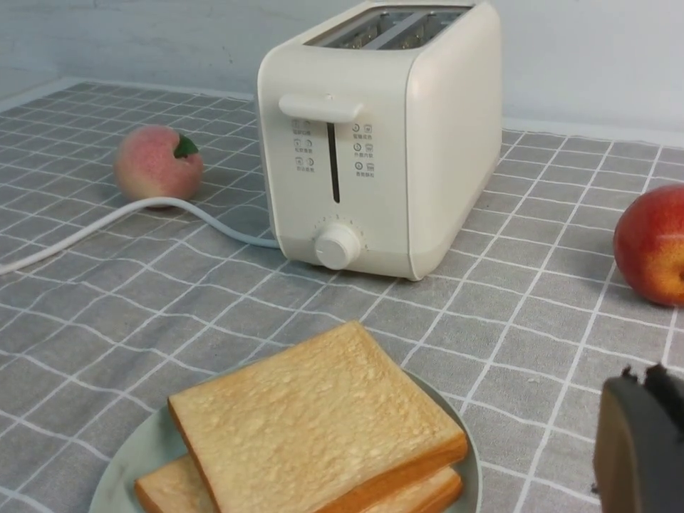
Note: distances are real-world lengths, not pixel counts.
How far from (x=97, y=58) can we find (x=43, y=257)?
0.673m

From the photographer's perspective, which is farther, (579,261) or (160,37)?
(160,37)

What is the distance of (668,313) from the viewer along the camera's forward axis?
0.421 m

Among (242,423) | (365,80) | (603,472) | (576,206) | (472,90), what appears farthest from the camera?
(576,206)

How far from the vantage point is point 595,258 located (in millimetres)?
487

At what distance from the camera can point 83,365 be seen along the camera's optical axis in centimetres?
44.0

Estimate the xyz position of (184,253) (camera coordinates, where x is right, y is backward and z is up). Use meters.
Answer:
(-0.131, -0.554, 0.003)

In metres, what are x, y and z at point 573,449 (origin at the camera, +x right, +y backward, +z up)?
(0.122, -0.332, -0.102)

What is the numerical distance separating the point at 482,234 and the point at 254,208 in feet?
0.705

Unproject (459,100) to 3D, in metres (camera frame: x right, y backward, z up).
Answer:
(0.082, -0.448, 0.109)

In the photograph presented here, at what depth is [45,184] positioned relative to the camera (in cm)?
72.3

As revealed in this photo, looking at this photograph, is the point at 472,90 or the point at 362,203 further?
the point at 472,90

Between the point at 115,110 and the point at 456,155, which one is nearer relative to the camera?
the point at 456,155

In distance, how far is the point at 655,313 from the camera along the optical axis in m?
0.421

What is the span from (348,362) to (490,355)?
102 millimetres

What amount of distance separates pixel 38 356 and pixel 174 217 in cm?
20.1

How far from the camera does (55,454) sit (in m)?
0.371

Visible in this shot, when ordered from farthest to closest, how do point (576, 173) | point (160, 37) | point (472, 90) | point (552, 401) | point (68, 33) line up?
point (68, 33), point (160, 37), point (576, 173), point (472, 90), point (552, 401)

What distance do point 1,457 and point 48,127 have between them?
629 millimetres

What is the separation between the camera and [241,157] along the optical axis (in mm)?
738

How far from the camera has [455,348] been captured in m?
0.413

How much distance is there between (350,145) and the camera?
0.418 meters

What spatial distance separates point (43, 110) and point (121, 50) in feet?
0.596
